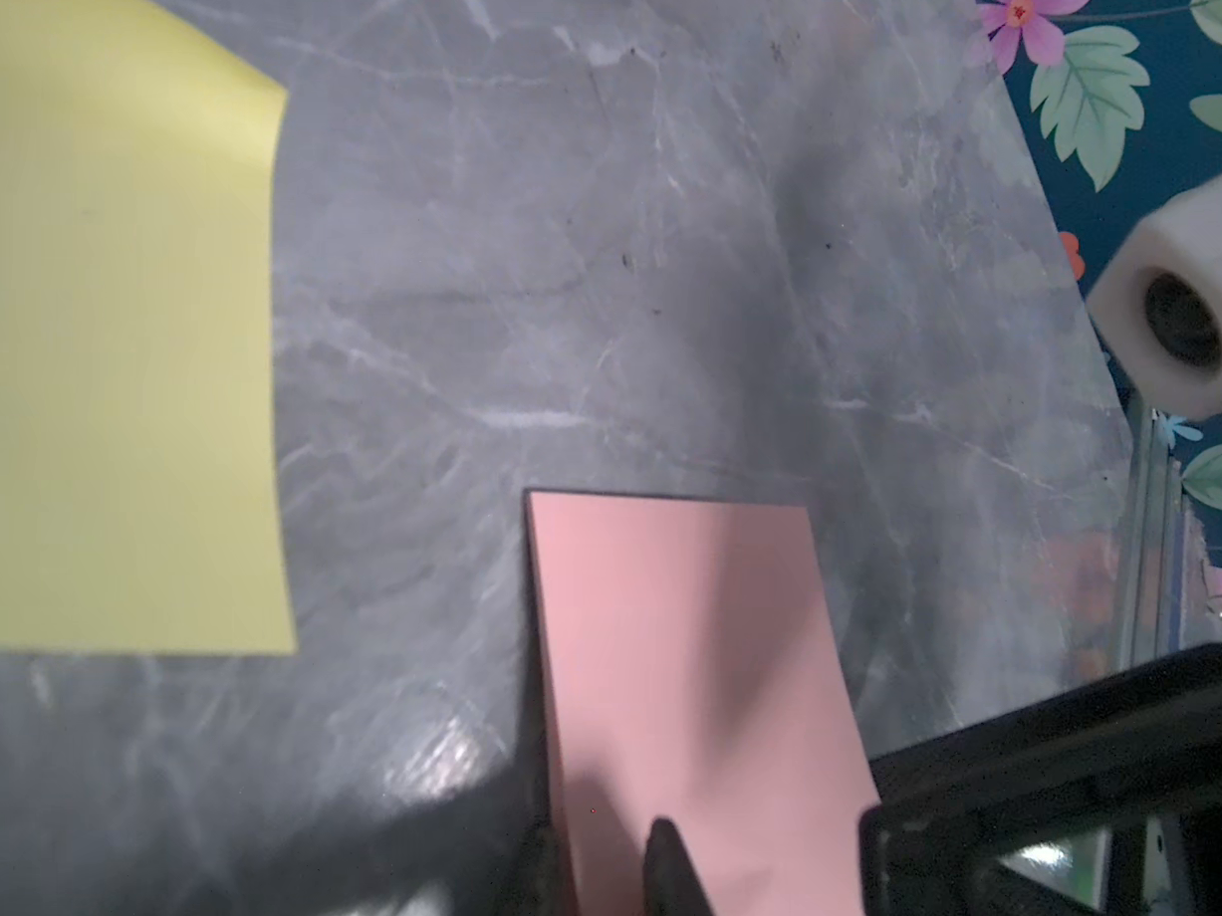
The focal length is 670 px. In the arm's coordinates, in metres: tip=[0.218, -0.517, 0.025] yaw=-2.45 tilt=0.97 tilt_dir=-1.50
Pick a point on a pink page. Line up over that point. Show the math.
Pink page: at (702, 727)
Where the gripper would land: (581, 843)
Error right in the picture ≈ 0.022 m
Error up in the picture ≈ 0.014 m
Picture right, in the arm's axes = (cos(yaw), sin(yaw)) = (cos(-2.45), sin(-2.45)) = (-0.770, -0.638)
Picture up, in the arm's axes = (-sin(yaw), cos(yaw)) = (0.638, -0.770)
Move = error right · picture right + error up · picture up = 0.022 · (-0.770, -0.638) + 0.014 · (0.638, -0.770) = (-0.008, -0.025) m
Target = tip + move = (0.218, -0.517) + (-0.008, -0.025) = (0.210, -0.542) m
Length of the move = √((-0.008)² + (-0.025)²) = 0.026 m
Lined up before the move (within 0.02 m)? 0.026 ≥ 0.02, so no
